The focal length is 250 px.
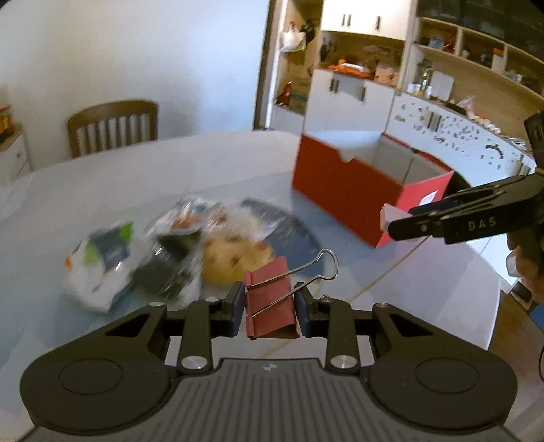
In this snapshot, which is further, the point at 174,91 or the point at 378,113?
the point at 378,113

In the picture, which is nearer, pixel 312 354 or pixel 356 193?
pixel 312 354

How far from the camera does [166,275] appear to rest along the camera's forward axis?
23.5 centimetres

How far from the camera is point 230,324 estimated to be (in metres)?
0.105

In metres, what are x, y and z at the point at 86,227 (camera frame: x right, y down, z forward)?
(-0.276, 0.004, 0.304)

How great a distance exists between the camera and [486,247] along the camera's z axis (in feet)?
5.008

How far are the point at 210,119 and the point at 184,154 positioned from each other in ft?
2.899

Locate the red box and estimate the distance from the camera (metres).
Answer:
[340, 183], 0.384 metres

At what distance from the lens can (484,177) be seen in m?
1.355

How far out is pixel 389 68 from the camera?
1.845 m

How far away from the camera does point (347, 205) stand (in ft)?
1.260

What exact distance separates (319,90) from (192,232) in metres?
2.623

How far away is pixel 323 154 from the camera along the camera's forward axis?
396 mm

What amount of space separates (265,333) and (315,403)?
9.1 centimetres

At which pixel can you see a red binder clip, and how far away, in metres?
(269, 300), 0.145 metres

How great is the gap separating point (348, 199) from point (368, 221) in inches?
1.88

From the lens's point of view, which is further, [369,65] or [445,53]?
[369,65]

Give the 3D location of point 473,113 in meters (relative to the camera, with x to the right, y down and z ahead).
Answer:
(1.644, -0.908, 1.416)

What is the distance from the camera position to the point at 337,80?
2.189m
